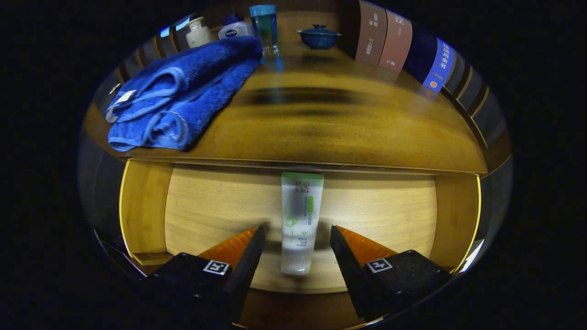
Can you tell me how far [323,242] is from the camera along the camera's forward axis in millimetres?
172

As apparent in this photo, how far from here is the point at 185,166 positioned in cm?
21.9

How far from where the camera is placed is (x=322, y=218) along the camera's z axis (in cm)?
18.3

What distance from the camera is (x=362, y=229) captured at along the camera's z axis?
0.578 ft
